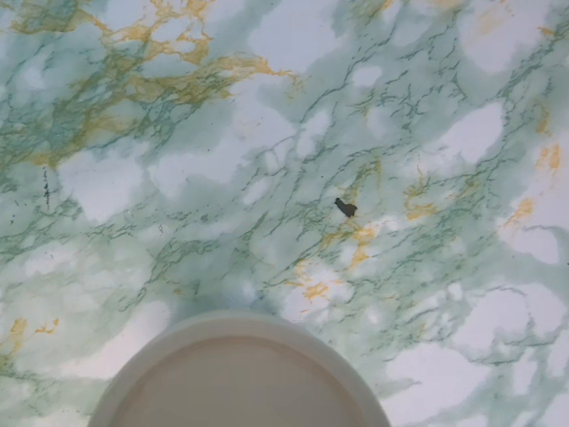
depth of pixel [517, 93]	11 in.
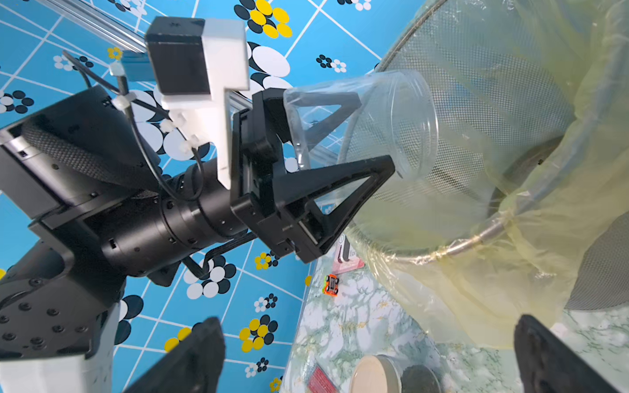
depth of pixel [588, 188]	5 in.
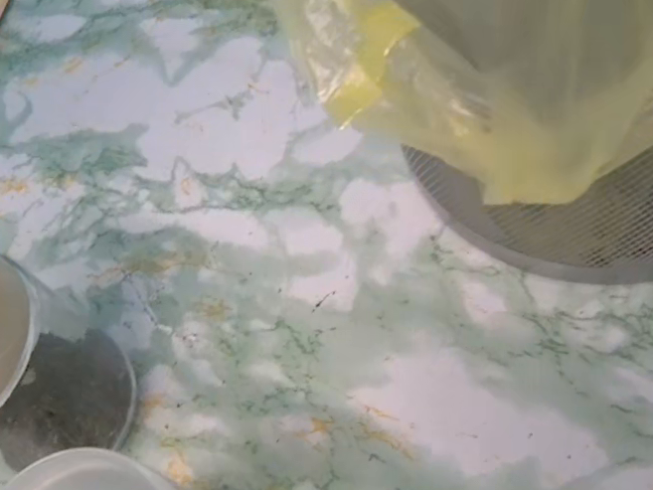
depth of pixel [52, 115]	18 in.
